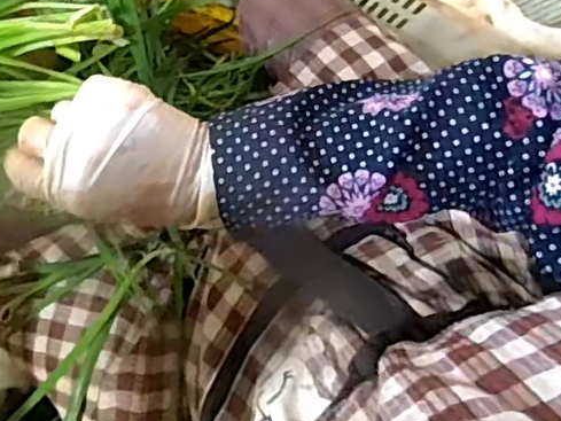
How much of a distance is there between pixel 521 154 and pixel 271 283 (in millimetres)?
209

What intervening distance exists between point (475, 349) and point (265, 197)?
0.398ft

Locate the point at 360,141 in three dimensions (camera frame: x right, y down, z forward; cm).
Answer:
(4.1, -3.7, 35.4)

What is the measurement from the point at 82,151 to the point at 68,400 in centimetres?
27.0

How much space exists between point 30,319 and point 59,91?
0.772ft

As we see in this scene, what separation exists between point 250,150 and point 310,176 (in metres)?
0.03

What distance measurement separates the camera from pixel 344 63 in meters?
0.57

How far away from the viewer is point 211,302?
1.626 feet

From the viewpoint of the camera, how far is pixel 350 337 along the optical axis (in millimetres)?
446

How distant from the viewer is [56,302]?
532 millimetres

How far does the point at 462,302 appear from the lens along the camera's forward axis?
44.4cm

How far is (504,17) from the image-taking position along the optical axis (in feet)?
1.79

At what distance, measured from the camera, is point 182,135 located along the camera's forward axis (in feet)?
1.15

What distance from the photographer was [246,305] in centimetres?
48.3

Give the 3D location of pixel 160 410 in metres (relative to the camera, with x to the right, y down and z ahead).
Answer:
(-0.092, 0.146, 0.510)

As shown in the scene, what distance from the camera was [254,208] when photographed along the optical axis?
35.4cm

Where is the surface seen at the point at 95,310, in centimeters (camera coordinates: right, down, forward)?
(-14.9, 7.9, 53.0)
